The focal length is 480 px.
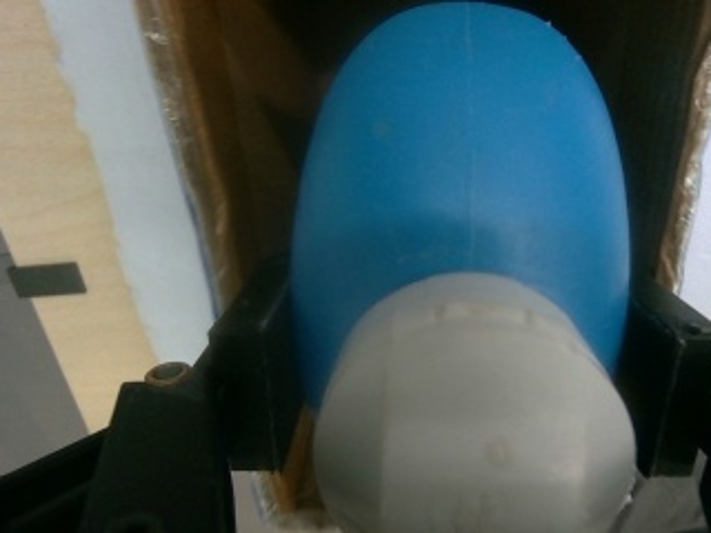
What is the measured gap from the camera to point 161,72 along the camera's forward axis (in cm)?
9.0

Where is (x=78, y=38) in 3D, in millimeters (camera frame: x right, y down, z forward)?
(-138, -114, 252)

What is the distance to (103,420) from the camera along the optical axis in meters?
0.378

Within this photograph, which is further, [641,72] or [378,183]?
[641,72]

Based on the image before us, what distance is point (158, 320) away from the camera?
0.319 m

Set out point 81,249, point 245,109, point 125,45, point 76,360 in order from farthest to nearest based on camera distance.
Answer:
1. point 76,360
2. point 81,249
3. point 125,45
4. point 245,109

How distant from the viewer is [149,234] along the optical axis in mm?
296

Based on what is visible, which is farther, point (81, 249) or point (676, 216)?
point (81, 249)

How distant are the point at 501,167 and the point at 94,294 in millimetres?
326

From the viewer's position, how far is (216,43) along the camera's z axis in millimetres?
108

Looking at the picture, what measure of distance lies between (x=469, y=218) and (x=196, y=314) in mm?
272

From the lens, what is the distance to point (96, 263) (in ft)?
1.054

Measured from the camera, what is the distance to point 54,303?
0.337 meters

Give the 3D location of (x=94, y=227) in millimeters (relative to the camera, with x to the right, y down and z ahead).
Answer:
(-160, -24, 311)

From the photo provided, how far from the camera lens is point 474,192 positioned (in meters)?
0.069

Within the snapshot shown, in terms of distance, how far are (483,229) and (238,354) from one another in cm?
4.0

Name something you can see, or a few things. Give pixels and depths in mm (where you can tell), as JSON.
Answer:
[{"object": "blue bottle", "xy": [458, 167], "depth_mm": 70}, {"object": "white cap", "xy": [474, 409]}]

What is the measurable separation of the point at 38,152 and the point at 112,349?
5.37 inches
